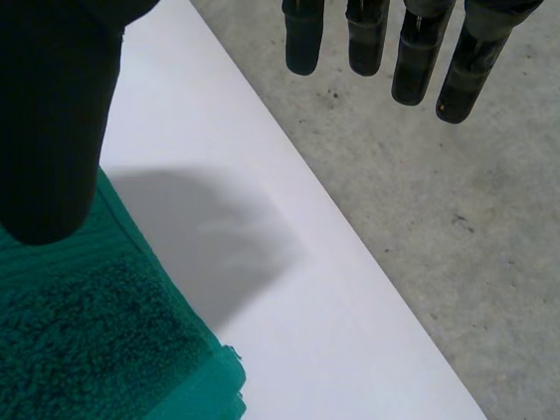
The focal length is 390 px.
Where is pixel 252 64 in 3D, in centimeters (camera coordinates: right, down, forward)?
(-3.6, -18.7, 50.3)

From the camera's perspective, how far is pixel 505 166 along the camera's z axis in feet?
1.36

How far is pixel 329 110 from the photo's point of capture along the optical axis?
475 mm

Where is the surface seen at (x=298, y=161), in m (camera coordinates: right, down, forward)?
(0.023, -0.058, 0.471)

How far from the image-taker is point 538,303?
1.374 feet

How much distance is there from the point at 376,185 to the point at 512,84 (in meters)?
0.18

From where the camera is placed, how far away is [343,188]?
481 millimetres

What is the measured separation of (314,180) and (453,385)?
28.3cm

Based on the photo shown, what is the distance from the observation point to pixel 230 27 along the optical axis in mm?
507

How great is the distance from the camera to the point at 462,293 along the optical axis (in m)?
0.45

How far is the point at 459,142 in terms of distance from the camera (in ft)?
1.40

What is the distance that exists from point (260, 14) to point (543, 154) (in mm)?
366

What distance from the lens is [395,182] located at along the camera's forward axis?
0.46 m

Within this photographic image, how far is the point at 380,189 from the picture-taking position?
0.47 meters

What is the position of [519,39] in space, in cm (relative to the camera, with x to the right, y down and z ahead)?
(24.6, -17.6, 39.3)

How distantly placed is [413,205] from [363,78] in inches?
6.30

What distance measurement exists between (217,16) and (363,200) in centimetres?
30.6

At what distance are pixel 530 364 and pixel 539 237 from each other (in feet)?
0.48
